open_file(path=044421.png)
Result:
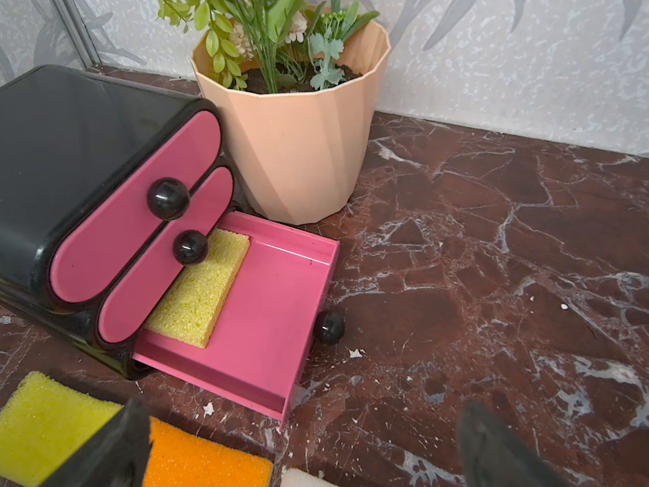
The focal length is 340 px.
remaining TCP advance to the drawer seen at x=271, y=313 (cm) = 21.1
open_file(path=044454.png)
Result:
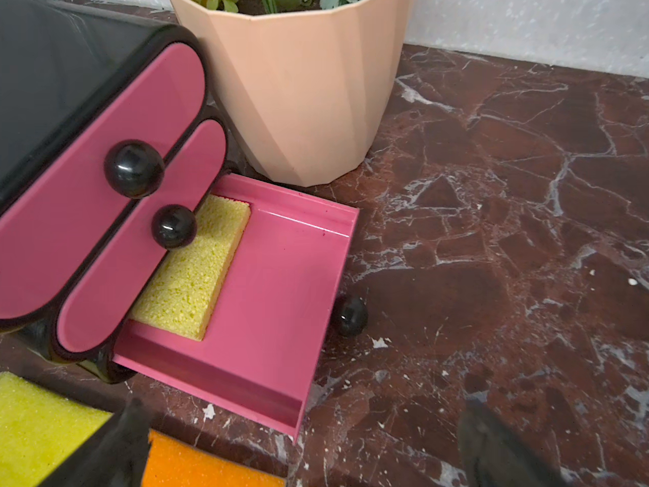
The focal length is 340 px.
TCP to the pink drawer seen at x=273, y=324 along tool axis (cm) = 15.5
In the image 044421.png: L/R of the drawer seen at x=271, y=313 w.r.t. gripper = left
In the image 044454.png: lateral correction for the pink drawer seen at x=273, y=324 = left
